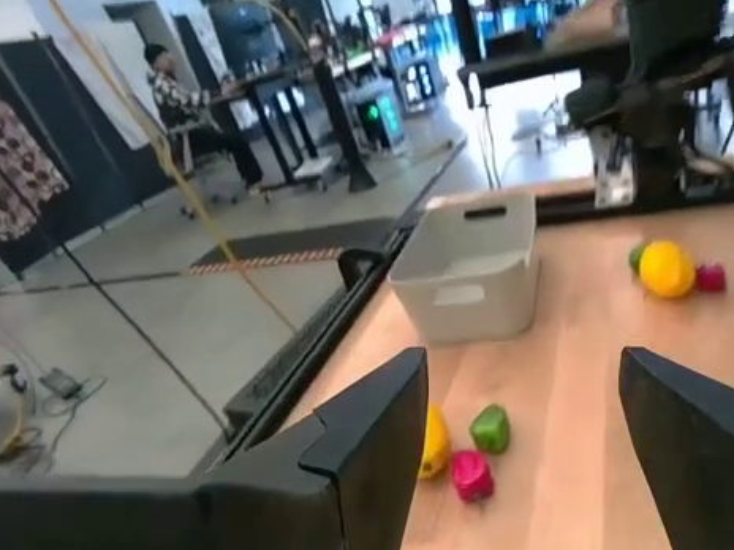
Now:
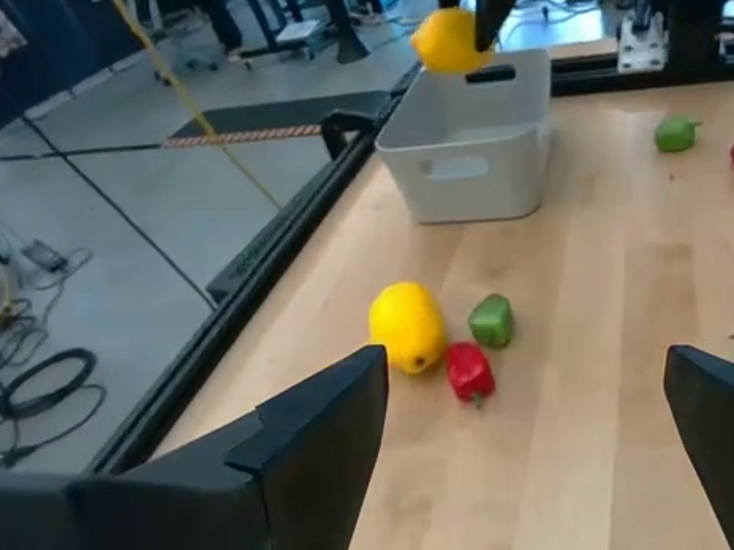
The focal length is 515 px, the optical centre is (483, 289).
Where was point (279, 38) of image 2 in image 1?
[296, 174]
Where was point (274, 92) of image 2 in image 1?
[290, 221]
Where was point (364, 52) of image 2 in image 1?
[373, 184]
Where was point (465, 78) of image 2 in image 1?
[464, 214]
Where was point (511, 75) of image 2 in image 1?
[503, 212]
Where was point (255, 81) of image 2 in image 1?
[273, 211]
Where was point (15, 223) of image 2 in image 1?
[37, 351]
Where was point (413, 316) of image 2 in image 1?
hidden
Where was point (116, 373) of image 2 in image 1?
hidden
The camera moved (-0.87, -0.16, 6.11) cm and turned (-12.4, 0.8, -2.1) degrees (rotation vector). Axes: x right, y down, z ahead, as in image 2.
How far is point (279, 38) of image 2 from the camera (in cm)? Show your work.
In image 1: (296, 174)
Lens distortion: small
Without the rotation = (296, 174) rotated by (12.4, -0.8, 2.1) degrees = (280, 40)
Shift in y = 40 - 38 = 2 px, too small to triangulate
Depth ≈ 439.7 cm
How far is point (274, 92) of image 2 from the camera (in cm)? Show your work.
In image 1: (290, 221)
Lens distortion: small
Without the rotation = (290, 221) rotated by (12.4, -0.8, 2.1) degrees = (276, 94)
Shift in x = 276 - 274 = 2 px, too small to triangulate
Depth ≈ 374.2 cm
